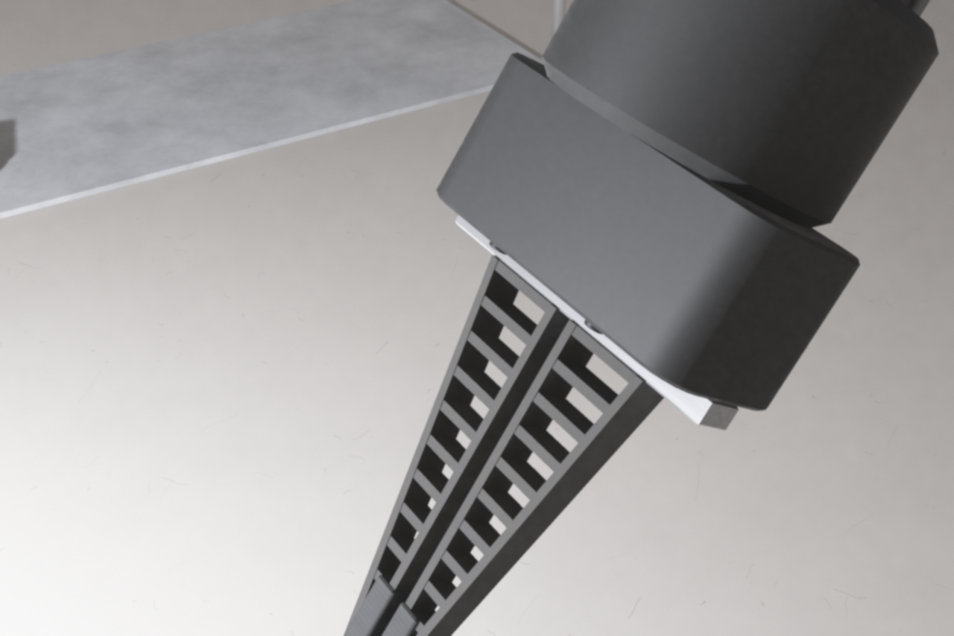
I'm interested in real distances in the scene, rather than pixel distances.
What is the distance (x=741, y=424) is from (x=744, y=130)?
2.281ft

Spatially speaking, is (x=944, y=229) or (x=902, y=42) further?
(x=944, y=229)

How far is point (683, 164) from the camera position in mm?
257

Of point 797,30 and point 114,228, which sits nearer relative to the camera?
point 797,30

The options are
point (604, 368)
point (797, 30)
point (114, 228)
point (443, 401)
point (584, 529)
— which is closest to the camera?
point (797, 30)

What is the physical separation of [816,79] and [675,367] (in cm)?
6.0

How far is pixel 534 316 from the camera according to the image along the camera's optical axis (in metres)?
1.03

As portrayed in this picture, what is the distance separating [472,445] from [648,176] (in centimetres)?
7.8

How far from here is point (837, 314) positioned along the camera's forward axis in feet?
3.41

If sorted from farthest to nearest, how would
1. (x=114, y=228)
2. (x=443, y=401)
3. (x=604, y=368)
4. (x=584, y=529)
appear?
(x=114, y=228), (x=604, y=368), (x=584, y=529), (x=443, y=401)

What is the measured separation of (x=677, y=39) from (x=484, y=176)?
6.1cm

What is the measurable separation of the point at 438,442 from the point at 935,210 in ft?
3.14

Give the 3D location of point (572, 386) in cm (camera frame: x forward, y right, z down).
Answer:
(29.0, 2.1, 1.5)

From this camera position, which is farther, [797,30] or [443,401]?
[443,401]

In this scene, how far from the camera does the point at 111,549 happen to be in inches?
32.18

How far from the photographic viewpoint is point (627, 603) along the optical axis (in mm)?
788

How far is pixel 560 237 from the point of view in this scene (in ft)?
0.92

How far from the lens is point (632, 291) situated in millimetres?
264

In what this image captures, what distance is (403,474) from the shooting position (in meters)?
0.88

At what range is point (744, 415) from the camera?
93.5 cm

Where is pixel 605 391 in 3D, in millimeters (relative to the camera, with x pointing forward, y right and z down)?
(290, 28, 16)

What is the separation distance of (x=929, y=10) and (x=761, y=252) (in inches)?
56.05

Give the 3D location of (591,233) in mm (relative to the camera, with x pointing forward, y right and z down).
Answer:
(274, 23, -17)
